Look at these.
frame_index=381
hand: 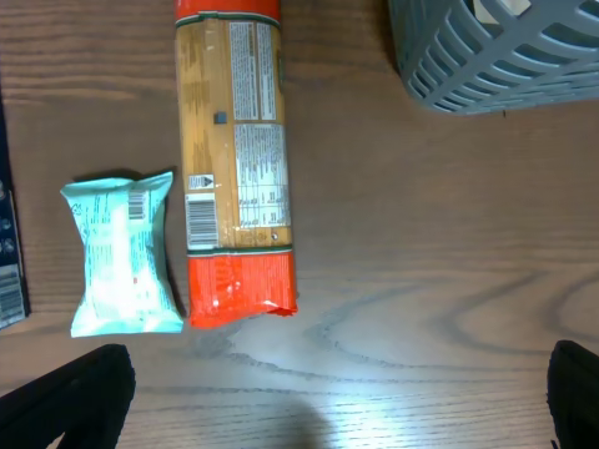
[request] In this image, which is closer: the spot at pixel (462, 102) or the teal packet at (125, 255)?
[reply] The spot at pixel (462, 102)
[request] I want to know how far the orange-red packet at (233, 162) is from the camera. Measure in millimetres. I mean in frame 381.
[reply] 314 millimetres
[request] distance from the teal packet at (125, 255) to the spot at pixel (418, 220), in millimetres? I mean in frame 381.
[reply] 240 millimetres
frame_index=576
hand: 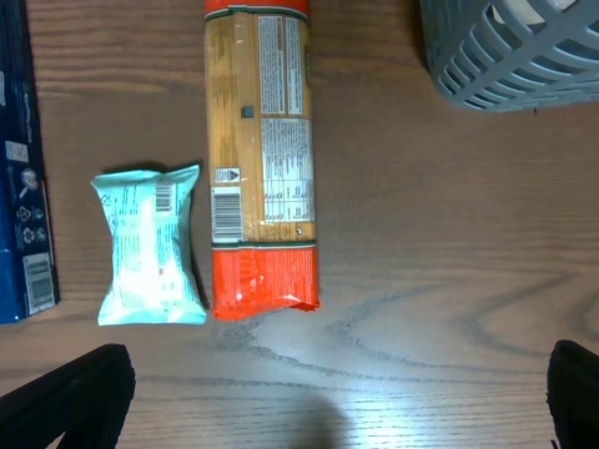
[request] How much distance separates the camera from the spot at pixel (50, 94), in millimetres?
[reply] 354 millimetres
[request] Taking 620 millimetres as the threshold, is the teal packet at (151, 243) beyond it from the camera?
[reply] No
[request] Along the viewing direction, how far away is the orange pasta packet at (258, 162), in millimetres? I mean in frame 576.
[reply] 314 millimetres
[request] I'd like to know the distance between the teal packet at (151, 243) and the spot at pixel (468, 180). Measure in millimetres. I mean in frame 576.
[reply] 266 millimetres
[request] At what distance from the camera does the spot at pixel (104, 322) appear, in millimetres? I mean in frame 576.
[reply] 337 millimetres
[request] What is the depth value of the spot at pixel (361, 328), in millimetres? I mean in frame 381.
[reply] 352 millimetres
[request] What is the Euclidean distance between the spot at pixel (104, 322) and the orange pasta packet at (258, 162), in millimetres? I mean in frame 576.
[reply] 181 millimetres
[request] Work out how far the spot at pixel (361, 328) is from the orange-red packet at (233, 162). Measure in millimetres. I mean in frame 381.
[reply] 177 millimetres
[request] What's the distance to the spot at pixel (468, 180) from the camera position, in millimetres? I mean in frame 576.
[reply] 341 millimetres
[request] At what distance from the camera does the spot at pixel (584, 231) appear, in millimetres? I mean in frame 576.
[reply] 338 millimetres
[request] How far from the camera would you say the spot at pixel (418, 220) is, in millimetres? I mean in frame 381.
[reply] 349 millimetres
